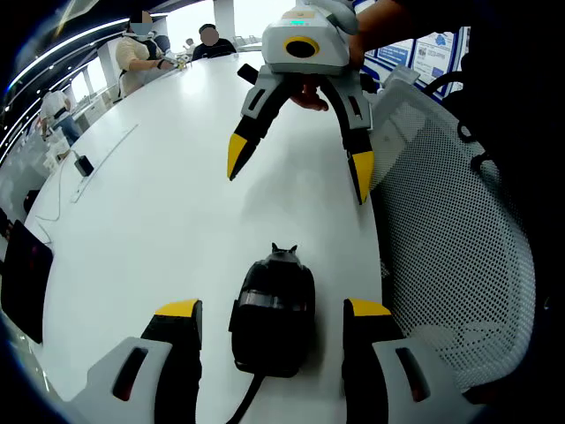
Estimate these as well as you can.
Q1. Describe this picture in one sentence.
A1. A gripper with yellow-tipped fingers is held over a small black object with a cable on a white table, with another similar gripper across from it, a mesh basket to the right and people in the background.

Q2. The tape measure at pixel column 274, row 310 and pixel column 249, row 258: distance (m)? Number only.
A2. 0.117

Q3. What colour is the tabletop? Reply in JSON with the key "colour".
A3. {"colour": "white"}

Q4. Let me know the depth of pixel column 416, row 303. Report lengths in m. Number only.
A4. 0.144

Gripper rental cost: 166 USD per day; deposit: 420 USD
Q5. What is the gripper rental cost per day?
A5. The gripper rental costs 166 USD per day.

